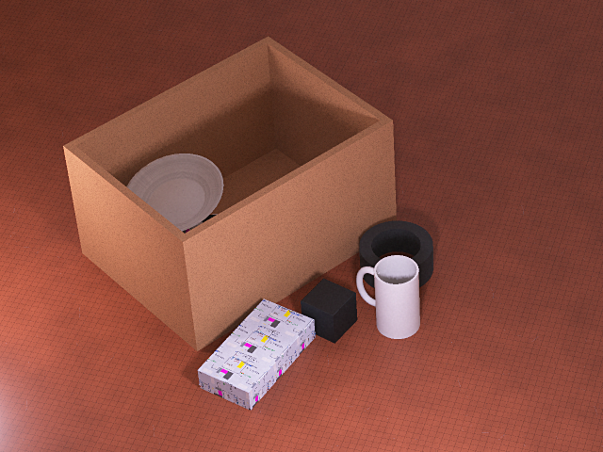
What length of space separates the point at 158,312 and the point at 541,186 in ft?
2.171

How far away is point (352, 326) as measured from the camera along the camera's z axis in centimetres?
298.6

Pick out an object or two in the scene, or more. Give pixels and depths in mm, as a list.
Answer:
- mug [394, 296]: 2902 mm
- box [256, 354]: 2899 mm

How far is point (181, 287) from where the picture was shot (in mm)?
2900

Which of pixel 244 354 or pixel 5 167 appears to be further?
pixel 5 167

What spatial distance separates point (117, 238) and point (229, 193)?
28.7 centimetres

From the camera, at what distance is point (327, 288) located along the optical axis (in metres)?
2.965

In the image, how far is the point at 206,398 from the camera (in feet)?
9.486

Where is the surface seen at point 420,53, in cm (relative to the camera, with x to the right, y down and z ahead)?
(21.0, -30.4, 348.9)

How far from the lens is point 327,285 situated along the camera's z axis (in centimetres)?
297.0

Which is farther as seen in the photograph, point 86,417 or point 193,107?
point 193,107

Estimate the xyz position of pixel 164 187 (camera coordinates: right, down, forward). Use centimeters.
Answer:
(-21.3, -5.9, 308.2)

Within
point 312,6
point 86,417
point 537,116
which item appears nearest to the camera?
point 86,417

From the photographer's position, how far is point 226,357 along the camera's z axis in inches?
114.10

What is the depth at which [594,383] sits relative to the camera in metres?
2.869

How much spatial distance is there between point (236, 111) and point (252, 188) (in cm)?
13.1

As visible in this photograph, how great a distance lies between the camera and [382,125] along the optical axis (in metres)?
2.992

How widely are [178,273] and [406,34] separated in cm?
85.1
